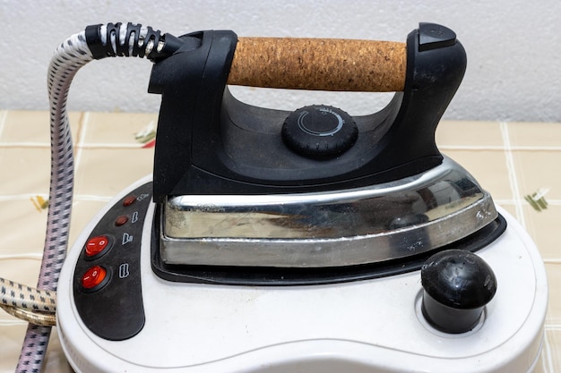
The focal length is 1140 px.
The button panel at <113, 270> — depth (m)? Approx. 0.788 m
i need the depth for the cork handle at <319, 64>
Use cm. Approx. 73.0 cm
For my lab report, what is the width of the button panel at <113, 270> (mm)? Approx. 44 mm
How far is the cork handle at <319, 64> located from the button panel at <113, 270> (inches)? Approx. 8.0 in
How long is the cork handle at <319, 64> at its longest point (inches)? Approx. 4.3 in
